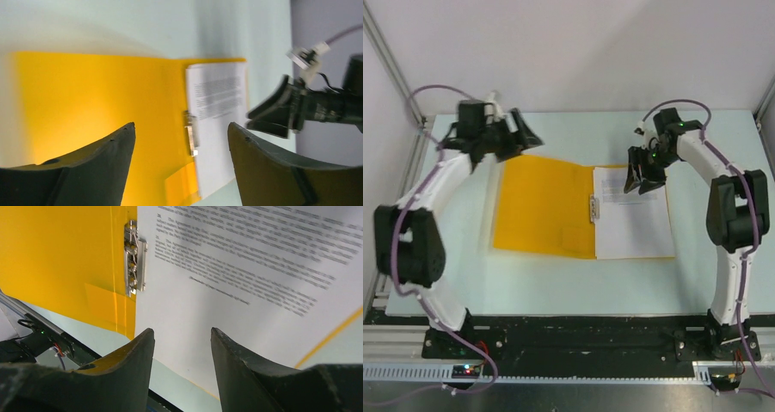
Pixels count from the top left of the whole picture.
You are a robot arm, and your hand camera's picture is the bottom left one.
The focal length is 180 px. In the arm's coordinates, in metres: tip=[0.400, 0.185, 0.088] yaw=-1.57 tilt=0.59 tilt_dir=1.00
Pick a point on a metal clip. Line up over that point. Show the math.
Metal clip: at (135, 259)
Going straight down, the gripper lands at: (213, 295)
Gap right in the picture: about -0.101 m
Gap up in the picture: about 0.025 m
Picture right, in the arm's axes = (cos(yaw), sin(yaw)) = (cos(-1.57), sin(-1.57)) = (0.001, -1.000)
Picture up, in the arm's axes = (-sin(yaw), cos(yaw)) = (1.000, 0.001)
Move = gap right * picture right + gap up * picture up = -0.101 * (0.001, -1.000) + 0.025 * (1.000, 0.001) = (0.025, 0.101) m
Goal = tip + move = (0.400, 0.185) + (0.025, 0.101) = (0.425, 0.286) m
Distance to move = sqrt(0.025^2 + 0.101^2) = 0.104 m
Lined up before the move (within 0.02 m)? 0.104 >= 0.02, so no
